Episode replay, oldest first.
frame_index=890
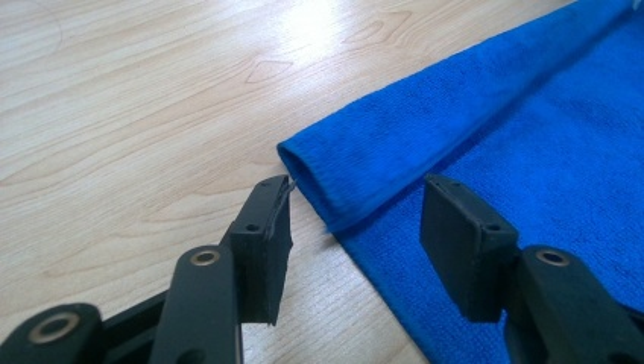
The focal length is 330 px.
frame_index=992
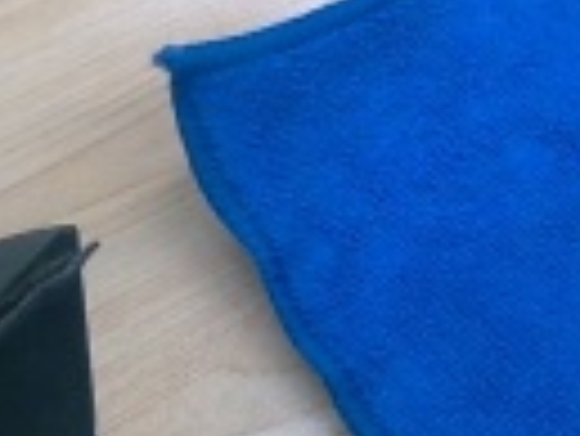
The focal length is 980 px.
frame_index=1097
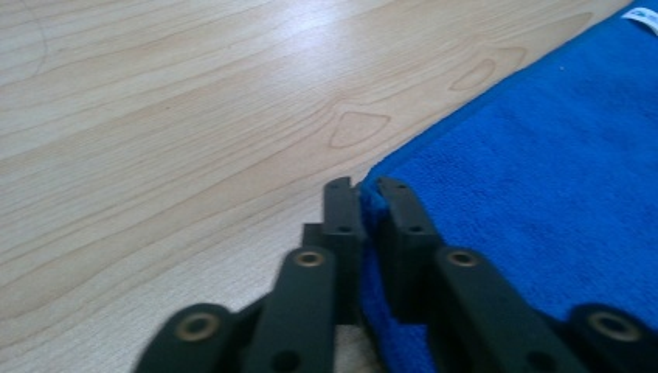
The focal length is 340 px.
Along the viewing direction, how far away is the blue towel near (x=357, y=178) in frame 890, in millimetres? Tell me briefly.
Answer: Roughly 131 mm.
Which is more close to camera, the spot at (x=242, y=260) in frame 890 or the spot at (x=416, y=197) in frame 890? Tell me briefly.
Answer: The spot at (x=242, y=260) in frame 890 is the nearer one.
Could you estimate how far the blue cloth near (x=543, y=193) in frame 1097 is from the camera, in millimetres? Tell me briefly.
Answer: About 121 mm from the camera.
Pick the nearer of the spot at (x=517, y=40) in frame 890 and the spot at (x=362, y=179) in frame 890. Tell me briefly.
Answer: The spot at (x=362, y=179) in frame 890, it seems.
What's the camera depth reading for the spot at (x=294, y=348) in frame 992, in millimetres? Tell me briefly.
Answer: Around 174 mm.
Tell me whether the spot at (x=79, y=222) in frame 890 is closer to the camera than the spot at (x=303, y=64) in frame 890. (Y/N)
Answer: Y
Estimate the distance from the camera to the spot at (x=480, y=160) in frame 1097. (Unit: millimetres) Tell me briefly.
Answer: 127 mm from the camera.
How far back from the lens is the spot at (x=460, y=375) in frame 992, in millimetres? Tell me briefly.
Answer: It's roughly 173 mm from the lens.
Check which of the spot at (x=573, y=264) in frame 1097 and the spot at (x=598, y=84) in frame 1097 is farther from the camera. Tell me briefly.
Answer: It's the spot at (x=598, y=84) in frame 1097.
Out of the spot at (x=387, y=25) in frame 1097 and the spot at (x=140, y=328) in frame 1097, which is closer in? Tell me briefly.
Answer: The spot at (x=140, y=328) in frame 1097 is in front.
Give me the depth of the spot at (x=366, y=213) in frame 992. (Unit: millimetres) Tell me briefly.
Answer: About 192 mm from the camera.
